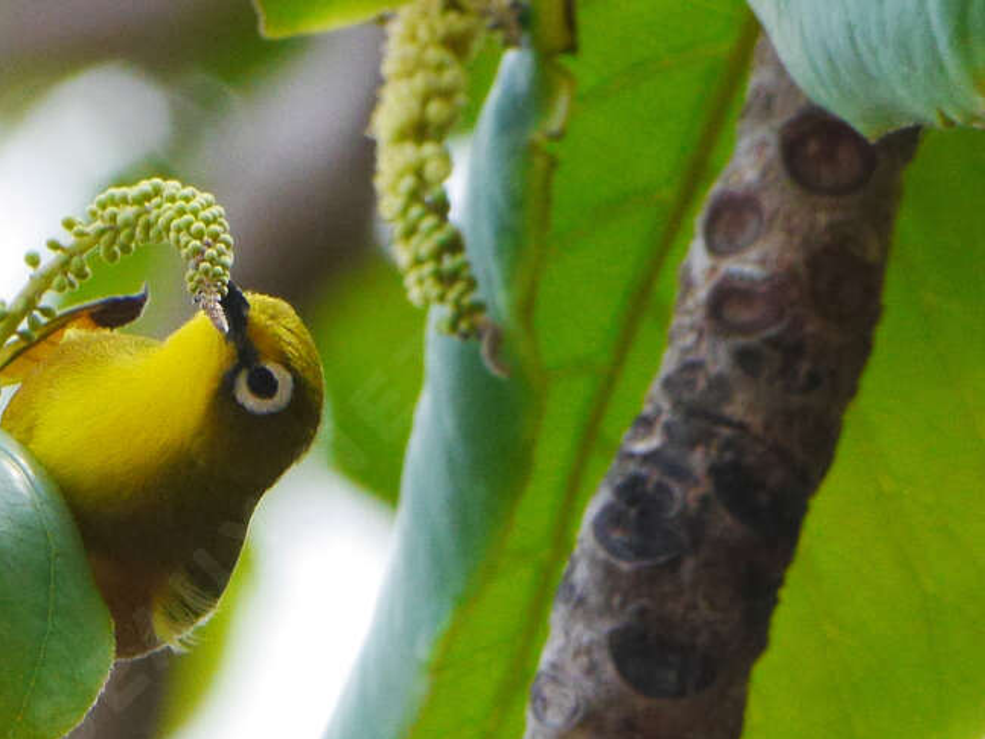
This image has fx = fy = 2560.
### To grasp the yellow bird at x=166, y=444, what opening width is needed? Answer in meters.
roughly 0.037 meters

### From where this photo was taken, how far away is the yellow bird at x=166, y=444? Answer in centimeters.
roughly 32.5 centimeters

